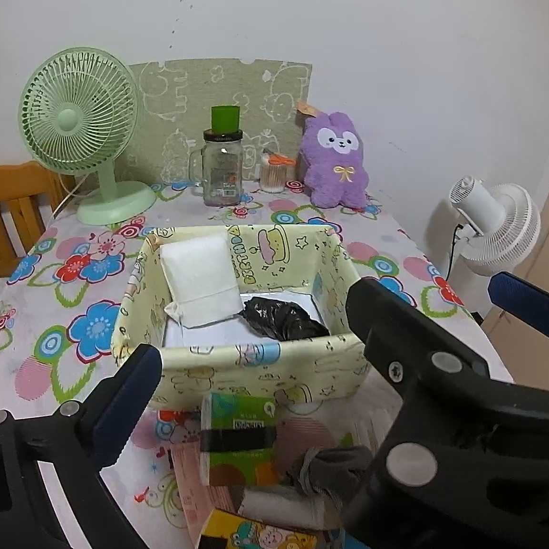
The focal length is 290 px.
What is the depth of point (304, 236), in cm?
30.6
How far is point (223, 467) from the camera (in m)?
0.163
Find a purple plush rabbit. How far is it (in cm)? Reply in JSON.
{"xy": [332, 146], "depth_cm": 54.1}
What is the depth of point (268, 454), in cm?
18.0
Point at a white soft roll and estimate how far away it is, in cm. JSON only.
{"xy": [197, 266], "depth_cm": 26.8}
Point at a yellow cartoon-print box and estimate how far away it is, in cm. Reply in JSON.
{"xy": [297, 258], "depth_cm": 31.8}
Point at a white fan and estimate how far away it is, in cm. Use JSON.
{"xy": [504, 215], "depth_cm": 60.4}
